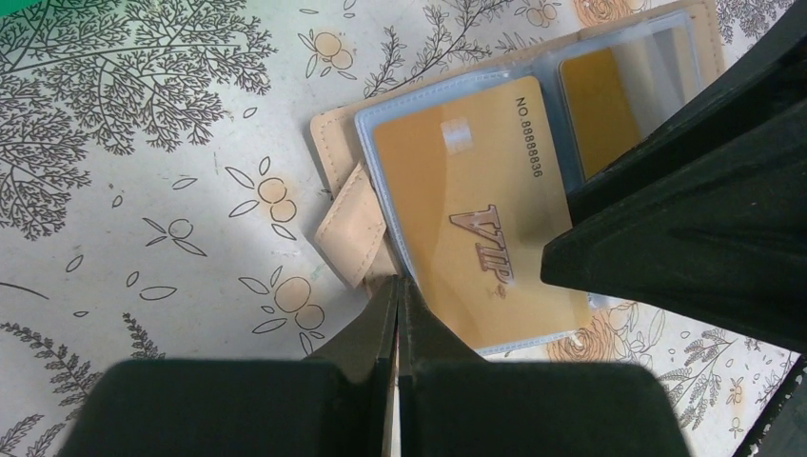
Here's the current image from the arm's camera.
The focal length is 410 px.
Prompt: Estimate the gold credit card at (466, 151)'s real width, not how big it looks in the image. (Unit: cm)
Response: 5.4 cm

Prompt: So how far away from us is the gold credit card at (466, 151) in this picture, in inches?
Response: 5.2 in

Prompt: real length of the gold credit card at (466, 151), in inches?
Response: 3.3 in

